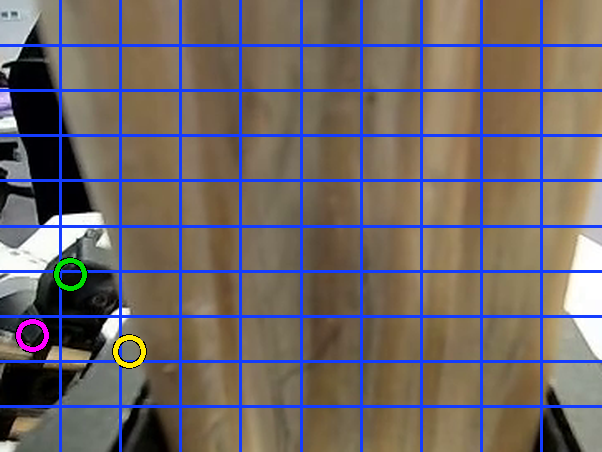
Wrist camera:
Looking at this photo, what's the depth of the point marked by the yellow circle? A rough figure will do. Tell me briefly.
67 mm, roughly.
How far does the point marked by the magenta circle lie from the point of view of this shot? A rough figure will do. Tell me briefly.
Maybe 257 mm.
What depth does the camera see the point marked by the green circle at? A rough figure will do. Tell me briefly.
I'd say 254 mm.
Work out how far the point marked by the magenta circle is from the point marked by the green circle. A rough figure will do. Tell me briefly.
Somewhere around 37 mm.
